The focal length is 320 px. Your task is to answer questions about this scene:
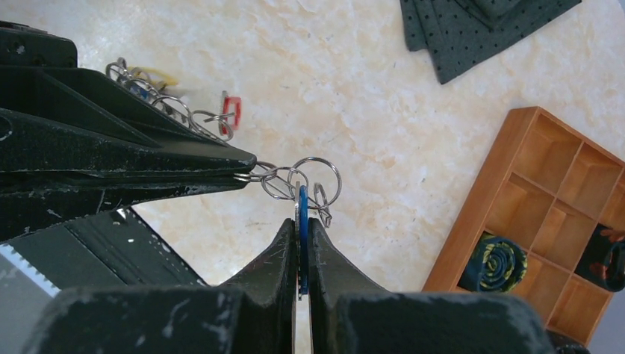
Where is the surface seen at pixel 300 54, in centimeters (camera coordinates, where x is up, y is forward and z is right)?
(14.8, 39.1, -1.5)

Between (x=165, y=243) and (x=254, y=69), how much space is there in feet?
0.762

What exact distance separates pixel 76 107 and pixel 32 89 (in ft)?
0.050

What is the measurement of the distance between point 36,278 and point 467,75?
0.582 m

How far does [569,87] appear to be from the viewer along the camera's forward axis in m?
0.473

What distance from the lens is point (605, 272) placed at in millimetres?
432

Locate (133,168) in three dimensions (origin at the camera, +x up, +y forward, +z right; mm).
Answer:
(3, 103, -58)

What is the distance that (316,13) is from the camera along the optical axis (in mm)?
389

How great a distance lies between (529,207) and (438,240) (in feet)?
0.458

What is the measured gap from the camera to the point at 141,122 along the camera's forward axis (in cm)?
13.4

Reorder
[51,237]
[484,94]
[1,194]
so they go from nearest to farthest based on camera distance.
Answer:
[1,194] < [51,237] < [484,94]

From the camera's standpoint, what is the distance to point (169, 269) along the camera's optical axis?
15.25 inches

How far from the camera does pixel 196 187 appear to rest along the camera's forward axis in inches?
4.84

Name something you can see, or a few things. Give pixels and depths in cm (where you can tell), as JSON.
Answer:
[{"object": "linked rings", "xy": [310, 180]}, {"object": "blue-headed key", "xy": [302, 210], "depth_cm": 12.7}]

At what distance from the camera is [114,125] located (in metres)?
0.115

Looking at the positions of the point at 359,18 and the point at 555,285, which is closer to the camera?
the point at 359,18

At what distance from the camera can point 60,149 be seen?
0.089 metres
